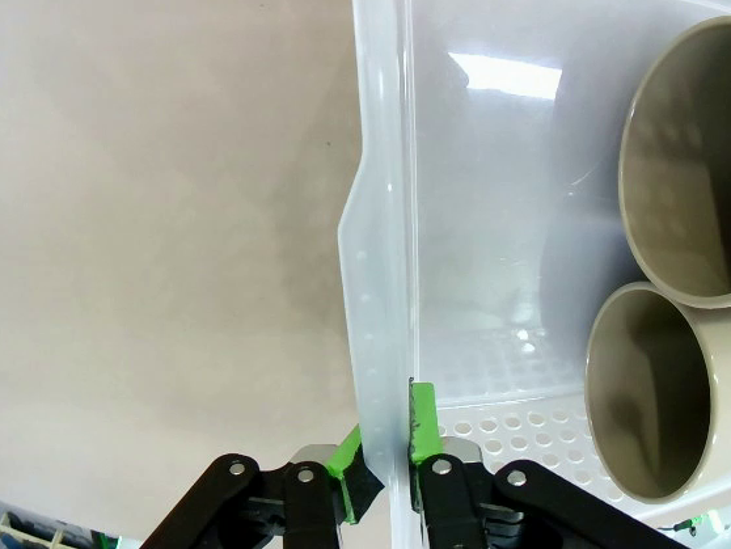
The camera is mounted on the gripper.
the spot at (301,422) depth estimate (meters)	0.230
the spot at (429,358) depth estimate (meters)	0.205
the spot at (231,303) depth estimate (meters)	0.194
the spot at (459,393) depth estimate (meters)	0.217
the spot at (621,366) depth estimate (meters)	0.182
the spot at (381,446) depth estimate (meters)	0.111
